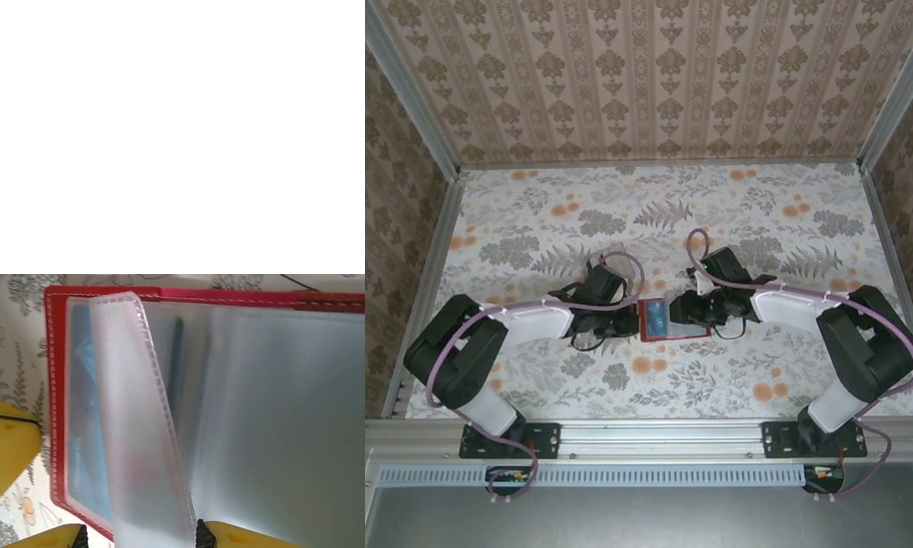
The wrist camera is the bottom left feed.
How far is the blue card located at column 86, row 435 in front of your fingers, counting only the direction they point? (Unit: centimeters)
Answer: 5.6 cm.
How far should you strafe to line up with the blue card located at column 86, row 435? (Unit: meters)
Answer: 0.023 m left.
